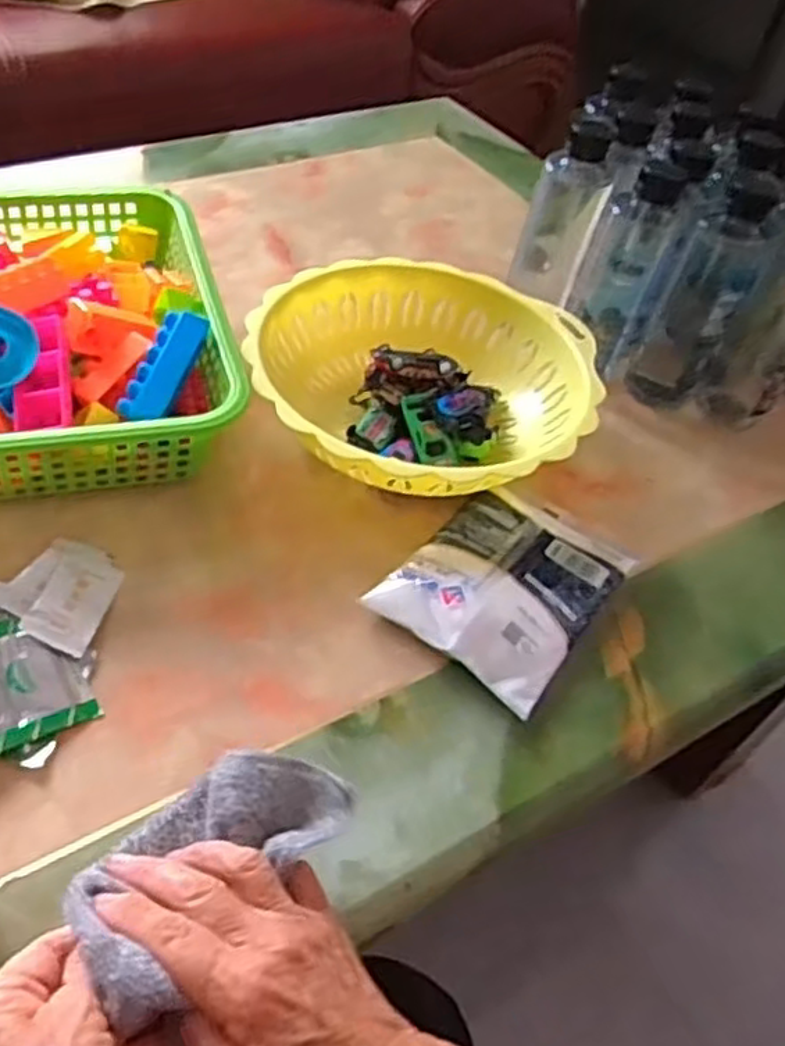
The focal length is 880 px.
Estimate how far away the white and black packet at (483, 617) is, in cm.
56.3
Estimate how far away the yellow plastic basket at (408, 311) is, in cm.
65.1
